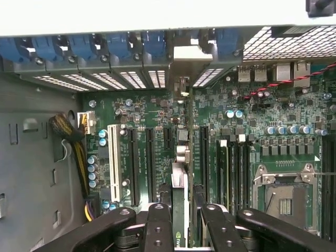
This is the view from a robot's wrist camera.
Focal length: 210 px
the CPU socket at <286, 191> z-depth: 0.24 m
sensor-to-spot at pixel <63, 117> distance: 0.17 m
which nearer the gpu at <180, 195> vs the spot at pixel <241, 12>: The spot at pixel <241, 12>
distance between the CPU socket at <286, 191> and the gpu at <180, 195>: 0.17 m
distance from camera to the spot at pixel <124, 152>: 0.24 m
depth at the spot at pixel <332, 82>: 0.24 m
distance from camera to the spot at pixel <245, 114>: 0.24 m
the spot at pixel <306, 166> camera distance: 0.24 m
